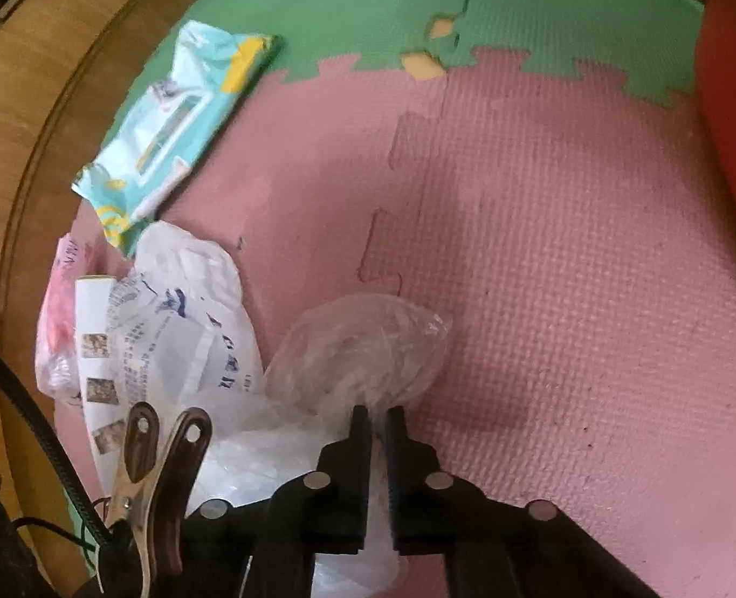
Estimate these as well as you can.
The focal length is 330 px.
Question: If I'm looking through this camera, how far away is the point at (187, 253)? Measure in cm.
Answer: 17.3 cm.

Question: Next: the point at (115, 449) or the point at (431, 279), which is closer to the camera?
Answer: The point at (431, 279).

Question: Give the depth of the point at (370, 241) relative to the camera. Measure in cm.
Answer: 15.0 cm.

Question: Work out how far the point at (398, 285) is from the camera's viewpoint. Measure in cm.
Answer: 14.1 cm.

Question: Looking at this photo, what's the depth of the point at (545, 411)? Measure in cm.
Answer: 11.1 cm.

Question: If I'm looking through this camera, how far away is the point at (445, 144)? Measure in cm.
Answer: 14.2 cm.

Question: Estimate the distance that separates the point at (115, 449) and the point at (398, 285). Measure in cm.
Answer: 22.8 cm.

